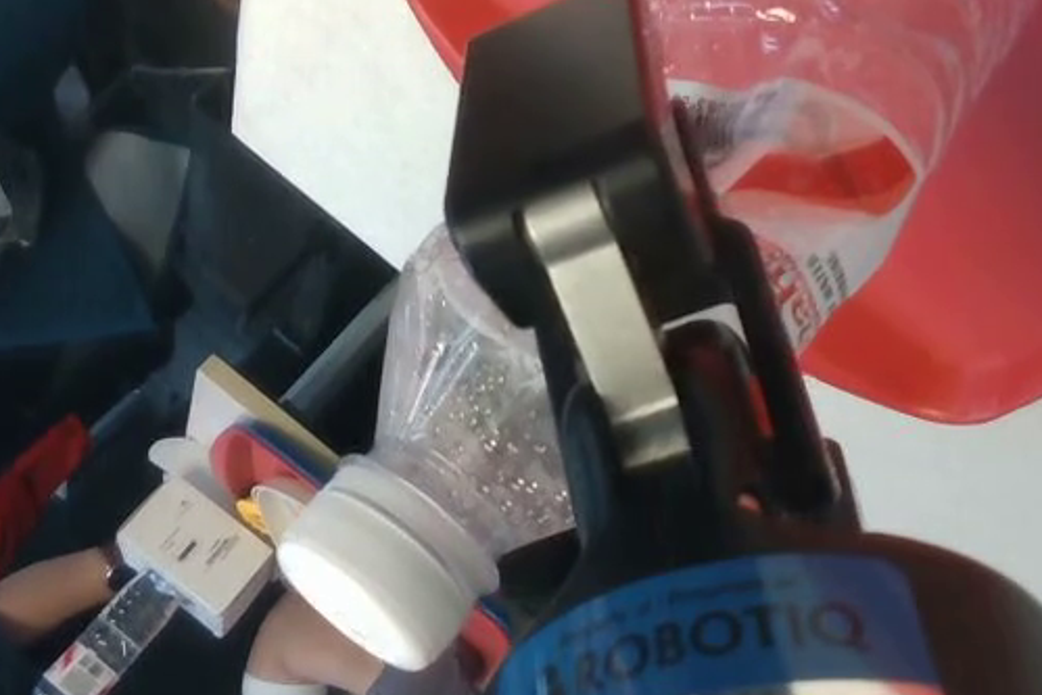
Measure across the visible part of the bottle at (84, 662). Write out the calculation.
Real span ≈ 5.7 cm
Edges: (69, 649), (111, 687)
Span in pixels = √((111 − 69)² + (687 − 649)²) = 57 px
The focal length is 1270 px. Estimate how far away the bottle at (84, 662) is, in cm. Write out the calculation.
Depth = focal length × real span / span in pixels = 1270 × 5.7 / 57 = 127.0 cm
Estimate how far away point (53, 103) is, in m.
1.856
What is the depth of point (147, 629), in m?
1.342
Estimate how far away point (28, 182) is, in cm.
178.7
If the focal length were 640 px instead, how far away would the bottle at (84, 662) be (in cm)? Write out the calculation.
Depth = focal length × real span / span in pixels = 640 × 5.7 / 57 = 64.0 cm
